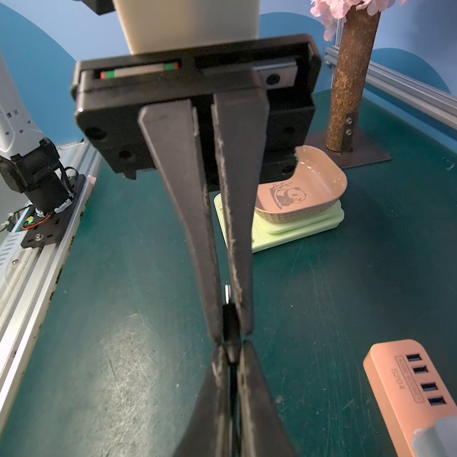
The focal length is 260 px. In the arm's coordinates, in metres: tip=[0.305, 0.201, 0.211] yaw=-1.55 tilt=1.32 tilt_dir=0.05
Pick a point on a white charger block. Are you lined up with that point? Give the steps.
White charger block: at (446, 440)
Spot straight below the gripper: (229, 363)
Error right in the image ~ 0.123 m
Error up in the image ~ -0.002 m
Image right, in the arm's axes = (cos(yaw), sin(yaw)) = (cos(-1.55), sin(-1.55)) = (0.021, -1.000)
Image up, in the arm's axes = (-sin(yaw), cos(yaw)) = (1.000, 0.021)
Move = error right * image right + error up * image up = 0.123 * (0.021, -1.000) + (-0.002) * (1.000, 0.021) = (0.001, -0.123) m
Target = tip + move = (0.305, 0.201) + (0.001, -0.123) = (0.306, 0.078) m
Distance to move = sqrt(0.001**2 + (-0.123)**2) = 0.123 m
Lined up (within 0.02 m)? 0.123 >= 0.02, so no
